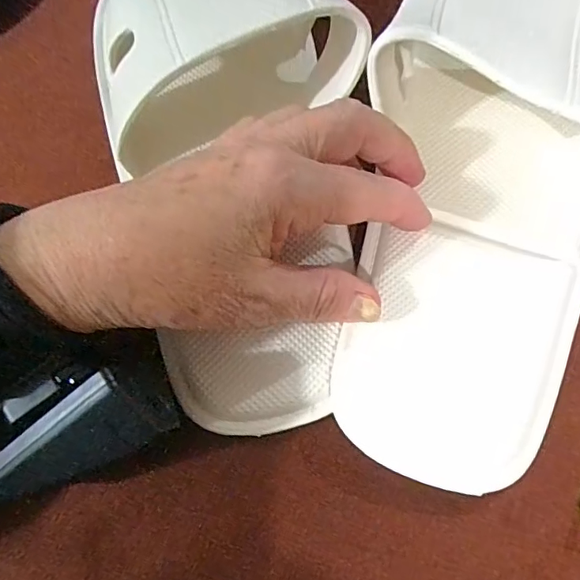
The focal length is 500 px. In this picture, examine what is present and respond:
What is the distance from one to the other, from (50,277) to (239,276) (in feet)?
0.191

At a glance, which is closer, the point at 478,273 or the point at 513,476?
the point at 513,476

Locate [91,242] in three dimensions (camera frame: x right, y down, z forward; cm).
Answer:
(-6.1, -1.4, 15.4)

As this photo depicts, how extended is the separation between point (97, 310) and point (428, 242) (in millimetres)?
139

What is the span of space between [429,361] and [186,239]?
0.109 metres

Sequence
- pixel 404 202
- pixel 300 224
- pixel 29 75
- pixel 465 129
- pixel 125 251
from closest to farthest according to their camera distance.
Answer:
pixel 125 251
pixel 300 224
pixel 404 202
pixel 465 129
pixel 29 75

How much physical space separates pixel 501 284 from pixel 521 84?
0.253 ft

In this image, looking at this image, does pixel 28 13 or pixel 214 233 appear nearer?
pixel 214 233

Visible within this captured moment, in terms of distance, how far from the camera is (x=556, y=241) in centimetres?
22.4

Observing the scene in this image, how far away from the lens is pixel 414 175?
22.1 cm

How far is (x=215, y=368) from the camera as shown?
0.208 metres

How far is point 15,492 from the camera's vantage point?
180 mm

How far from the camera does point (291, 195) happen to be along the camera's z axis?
16.9 centimetres

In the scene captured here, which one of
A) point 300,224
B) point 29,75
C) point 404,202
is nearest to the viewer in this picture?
point 300,224

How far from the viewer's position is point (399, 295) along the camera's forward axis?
8.23 inches

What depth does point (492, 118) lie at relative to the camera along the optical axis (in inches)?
9.71

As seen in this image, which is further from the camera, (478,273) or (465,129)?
(465,129)

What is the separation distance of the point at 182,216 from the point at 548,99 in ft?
0.483

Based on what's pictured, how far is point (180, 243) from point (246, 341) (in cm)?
6.6

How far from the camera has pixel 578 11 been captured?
0.235 meters

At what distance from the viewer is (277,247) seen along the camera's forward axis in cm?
18.8

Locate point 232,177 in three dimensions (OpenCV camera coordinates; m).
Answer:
(-0.019, -0.036, 0.164)

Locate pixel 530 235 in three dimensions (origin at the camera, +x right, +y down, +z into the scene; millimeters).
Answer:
(104, -23, 225)
